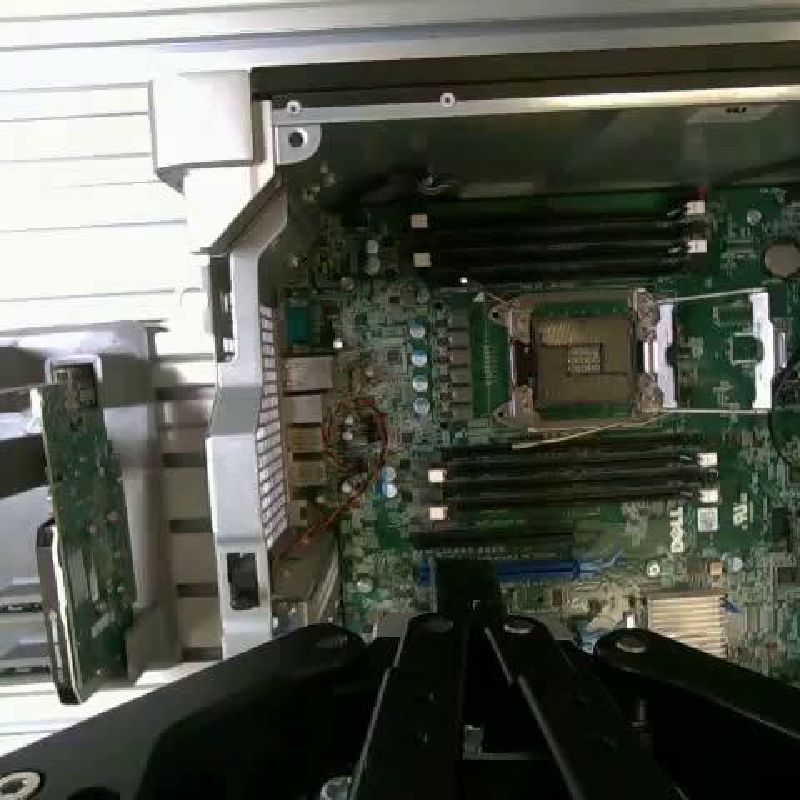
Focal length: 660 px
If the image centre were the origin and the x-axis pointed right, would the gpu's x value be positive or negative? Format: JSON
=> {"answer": "negative"}
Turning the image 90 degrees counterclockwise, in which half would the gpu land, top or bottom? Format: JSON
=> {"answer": "bottom"}
